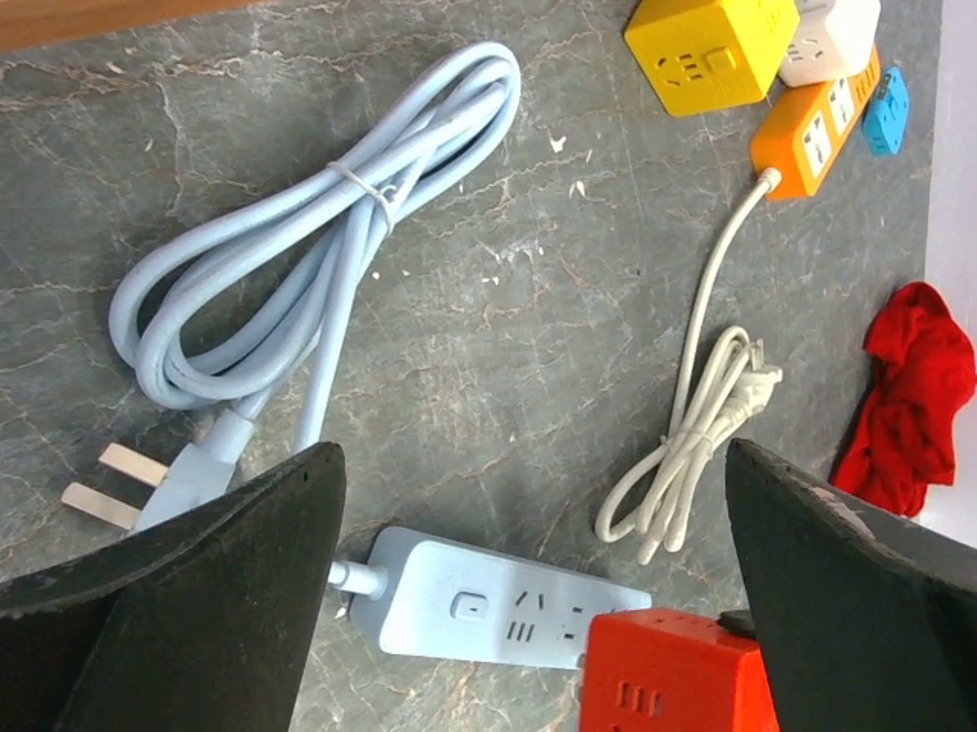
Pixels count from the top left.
Prompt: If the pale blue plastic power strip at [486, 607] and the red plastic cube socket at [677, 679] are sorted by x with reverse=False, which ends up last, the pale blue plastic power strip at [486, 607] or the red plastic cube socket at [677, 679]?
Response: the red plastic cube socket

Prompt: After the red plastic cube socket at [677, 679] and the pale blue plastic power strip at [486, 607] trade places, the pale blue plastic power strip at [486, 607] ends up on which side of where it started in the image, right or left?
Response: right

